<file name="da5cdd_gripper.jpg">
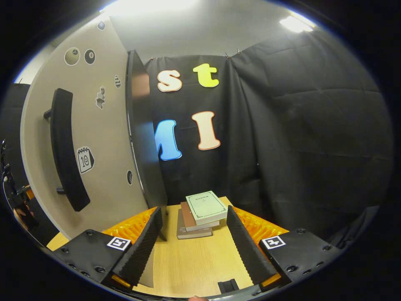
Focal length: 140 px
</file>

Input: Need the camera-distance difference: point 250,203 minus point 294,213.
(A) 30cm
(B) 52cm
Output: (A) 30cm
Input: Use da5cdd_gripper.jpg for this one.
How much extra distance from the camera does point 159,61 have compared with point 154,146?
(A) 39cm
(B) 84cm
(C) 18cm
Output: (C) 18cm
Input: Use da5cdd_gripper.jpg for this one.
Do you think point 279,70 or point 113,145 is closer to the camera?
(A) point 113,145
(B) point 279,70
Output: (A) point 113,145
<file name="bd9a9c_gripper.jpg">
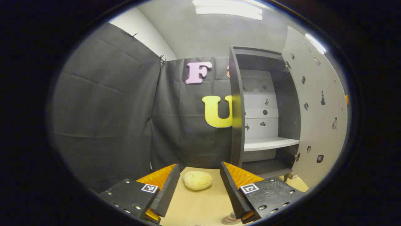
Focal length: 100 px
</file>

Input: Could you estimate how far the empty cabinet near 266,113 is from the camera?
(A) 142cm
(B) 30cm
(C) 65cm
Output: (C) 65cm
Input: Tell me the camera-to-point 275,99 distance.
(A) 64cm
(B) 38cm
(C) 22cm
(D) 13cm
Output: (A) 64cm
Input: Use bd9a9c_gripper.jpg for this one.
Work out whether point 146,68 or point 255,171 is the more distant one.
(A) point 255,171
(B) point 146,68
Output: (B) point 146,68
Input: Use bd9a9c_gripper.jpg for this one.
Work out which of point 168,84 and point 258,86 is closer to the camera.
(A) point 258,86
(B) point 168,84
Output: (A) point 258,86
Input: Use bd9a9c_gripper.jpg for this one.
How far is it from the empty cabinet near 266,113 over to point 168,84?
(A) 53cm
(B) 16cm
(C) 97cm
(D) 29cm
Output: (C) 97cm
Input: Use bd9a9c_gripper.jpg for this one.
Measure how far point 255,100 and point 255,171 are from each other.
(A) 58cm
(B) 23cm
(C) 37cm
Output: (A) 58cm
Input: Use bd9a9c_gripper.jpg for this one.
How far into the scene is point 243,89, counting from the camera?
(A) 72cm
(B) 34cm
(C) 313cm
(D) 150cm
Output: (A) 72cm
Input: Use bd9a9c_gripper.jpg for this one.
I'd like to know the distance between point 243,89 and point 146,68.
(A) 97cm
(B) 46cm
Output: (A) 97cm
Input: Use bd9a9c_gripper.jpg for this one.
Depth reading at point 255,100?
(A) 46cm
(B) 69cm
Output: (B) 69cm
